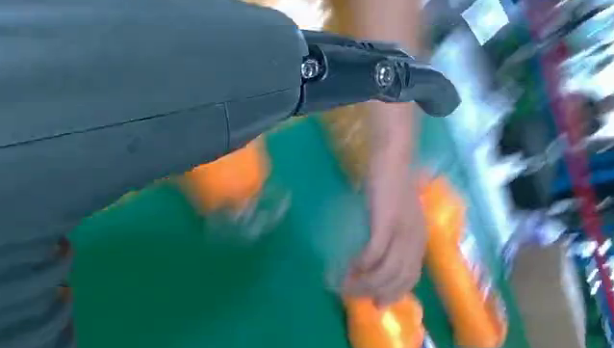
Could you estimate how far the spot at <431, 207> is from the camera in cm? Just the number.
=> 50.9
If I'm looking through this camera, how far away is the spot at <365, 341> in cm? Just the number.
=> 36.7
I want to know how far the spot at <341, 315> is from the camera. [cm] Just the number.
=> 39.6
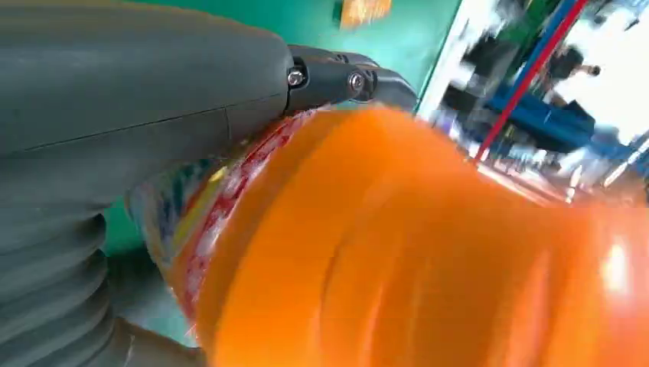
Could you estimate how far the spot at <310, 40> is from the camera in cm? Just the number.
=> 40.2
